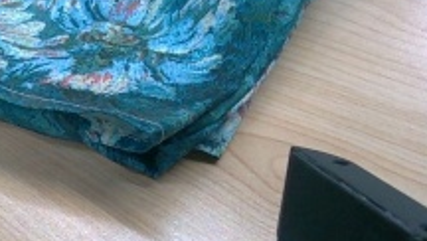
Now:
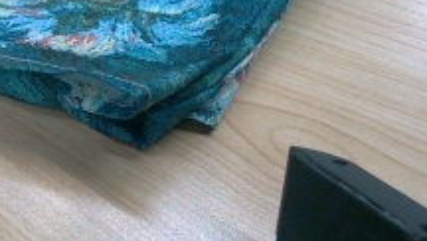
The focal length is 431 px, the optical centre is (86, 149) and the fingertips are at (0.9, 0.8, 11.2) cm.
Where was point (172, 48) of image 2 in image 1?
[180, 86]
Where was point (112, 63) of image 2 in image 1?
[127, 101]
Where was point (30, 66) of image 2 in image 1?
[55, 105]
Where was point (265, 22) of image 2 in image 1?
[264, 62]
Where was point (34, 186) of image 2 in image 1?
[57, 212]
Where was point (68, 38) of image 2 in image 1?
[85, 77]
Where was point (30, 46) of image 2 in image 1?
[53, 86]
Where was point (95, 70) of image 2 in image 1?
[113, 108]
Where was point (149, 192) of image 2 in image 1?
[162, 217]
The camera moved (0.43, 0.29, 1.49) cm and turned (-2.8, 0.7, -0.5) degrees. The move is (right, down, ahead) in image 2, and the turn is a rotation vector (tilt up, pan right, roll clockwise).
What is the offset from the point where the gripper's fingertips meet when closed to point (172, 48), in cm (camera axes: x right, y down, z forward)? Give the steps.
Same point in image 1: (180, 86)
Lens distortion: small
With the camera's turn undone = (180, 86) rotated by (2.8, -0.7, 0.5) degrees = (176, 65)
Disparity in y = 65 - 48 = 17 px
Pixels from centre = 65 - 149 = -84 px
Depth = (focal length × move down - pixels from centre × move ahead) / disparity = (431 × 0.29 - (-84) × 1.49) / 17 = (124.99 - (-125.16)) / 17 = 250.15 / 17 = 14.7 cm
Right of the camera = (x - centre x) × depth / focal length = (172 - 86) × 14.7 / 431 = 2.9 cm
Down from the camera = (y - centre y) × depth / focal length = (48 - 149) × 14.7 / 431 = -3.4 cm
From the fingertips = (right, down, depth) - fingertips = (2.9, -3.4, 14.7) - (0.9, 0.8, 11.2) = (2.0, -4.2, 3.5) cm
Would the fingertips close on that exact spot? no
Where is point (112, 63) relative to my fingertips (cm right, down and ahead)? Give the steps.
Same point in image 1: (127, 101)
Lens distortion: small
With the camera's turn undone = (127, 101) rotated by (2.8, -0.7, 0.5) degrees = (122, 80)
Disparity in y = 80 - 63 = 17 px
Pixels from centre = 80 - 149 = -69 px
Depth = (focal length × move down - pixels from centre × move ahead) / disparity = (431 × 0.29 - (-69) × 1.49) / 17 = (124.99 - (-102.81)) / 17 = 227.8 / 17 = 13.4 cm
Right of the camera = (x - centre x) × depth / focal length = (112 - 86) × 13.4 / 431 = 0.8 cm
Down from the camera = (y - centre y) × depth / focal length = (63 - 149) × 13.4 / 431 = -2.7 cm
From the fingertips = (right, down, depth) - fingertips = (0.8, -2.7, 13.4) - (0.9, 0.8, 11.2) = (-0.1, -3.5, 2.2) cm
Would the fingertips close on that exact spot? no
